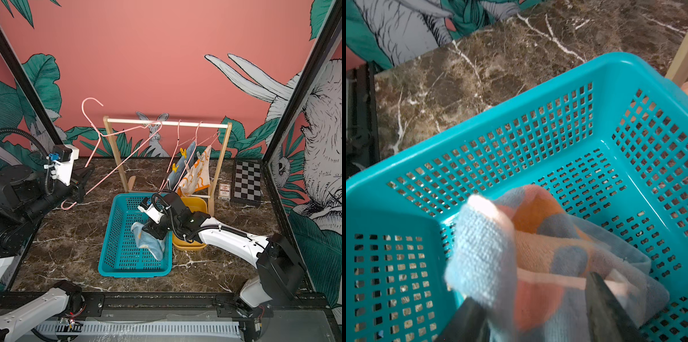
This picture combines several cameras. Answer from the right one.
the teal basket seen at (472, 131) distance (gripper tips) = 15.7 centimeters
